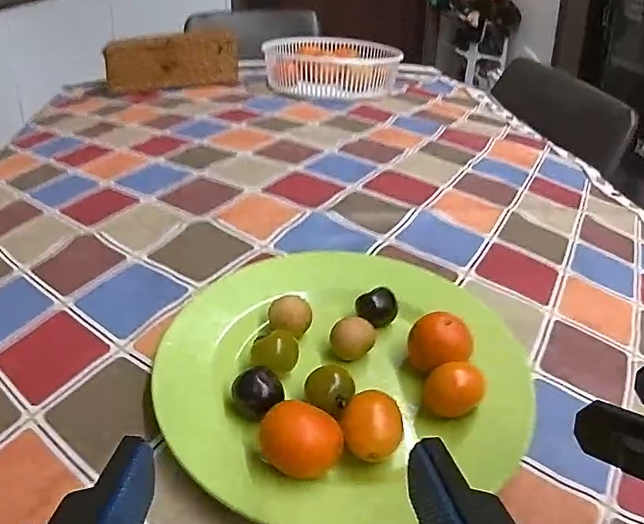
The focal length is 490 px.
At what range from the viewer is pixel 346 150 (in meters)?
0.609

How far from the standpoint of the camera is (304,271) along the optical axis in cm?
35.1

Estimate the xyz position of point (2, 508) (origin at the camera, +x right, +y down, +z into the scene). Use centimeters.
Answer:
(-16.5, 12.4, 19.1)

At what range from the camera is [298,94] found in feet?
2.736

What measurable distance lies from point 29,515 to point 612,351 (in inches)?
15.70

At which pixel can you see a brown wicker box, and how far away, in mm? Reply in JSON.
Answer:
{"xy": [171, 59], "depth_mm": 836}

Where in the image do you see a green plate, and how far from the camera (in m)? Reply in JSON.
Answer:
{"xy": [207, 415], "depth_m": 0.243}

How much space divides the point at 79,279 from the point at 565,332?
382mm

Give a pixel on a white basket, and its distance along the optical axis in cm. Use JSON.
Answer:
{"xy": [332, 67], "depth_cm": 81.3}

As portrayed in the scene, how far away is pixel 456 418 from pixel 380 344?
0.238ft

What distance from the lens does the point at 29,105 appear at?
1.684 meters

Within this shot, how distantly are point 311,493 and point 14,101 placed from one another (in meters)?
1.966

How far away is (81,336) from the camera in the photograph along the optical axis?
305 millimetres

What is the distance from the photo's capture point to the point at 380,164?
0.576m

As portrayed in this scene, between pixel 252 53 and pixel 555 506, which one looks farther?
pixel 252 53

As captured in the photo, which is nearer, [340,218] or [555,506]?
[555,506]

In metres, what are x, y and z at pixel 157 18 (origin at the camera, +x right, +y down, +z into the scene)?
(-0.606, -0.957, 1.659)

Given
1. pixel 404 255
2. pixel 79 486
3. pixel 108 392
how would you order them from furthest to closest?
pixel 404 255 > pixel 108 392 > pixel 79 486

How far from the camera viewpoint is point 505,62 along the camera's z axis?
204.6 centimetres

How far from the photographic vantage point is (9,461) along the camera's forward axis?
0.216m
